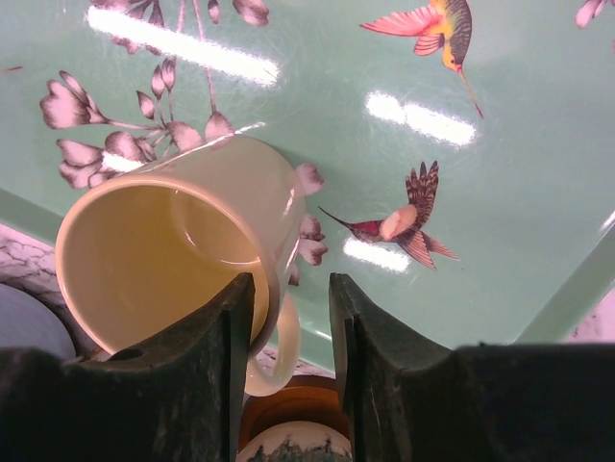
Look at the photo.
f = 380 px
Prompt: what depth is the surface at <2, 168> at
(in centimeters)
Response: 22.4 centimeters

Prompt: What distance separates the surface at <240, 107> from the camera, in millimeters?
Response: 199 millimeters

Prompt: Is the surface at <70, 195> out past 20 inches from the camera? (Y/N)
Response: N

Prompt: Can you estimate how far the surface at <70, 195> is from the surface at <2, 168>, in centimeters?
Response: 4.3 centimeters

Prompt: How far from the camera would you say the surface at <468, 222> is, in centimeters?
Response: 21.2 centimeters

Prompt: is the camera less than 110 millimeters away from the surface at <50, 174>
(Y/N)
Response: N

